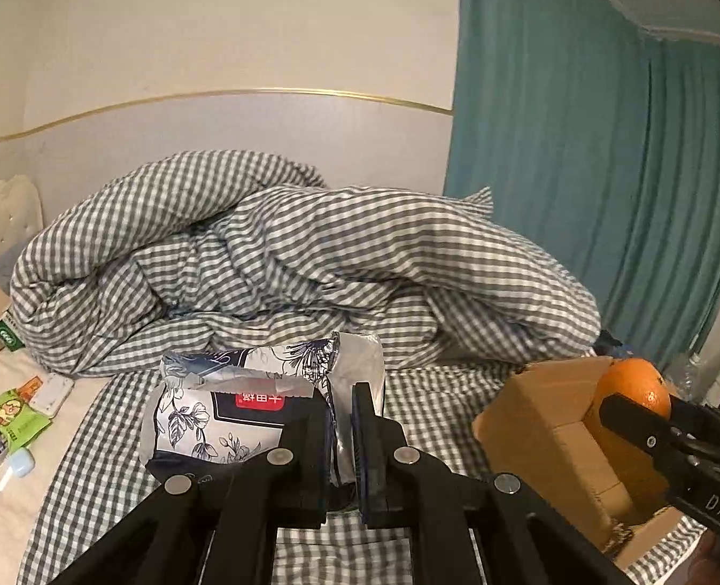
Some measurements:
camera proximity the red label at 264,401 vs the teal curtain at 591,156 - the red label
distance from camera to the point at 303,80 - 111.3 cm
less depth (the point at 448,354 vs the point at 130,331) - the point at 130,331
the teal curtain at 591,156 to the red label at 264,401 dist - 222.8 cm
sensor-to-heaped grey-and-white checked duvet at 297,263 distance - 51.8 cm
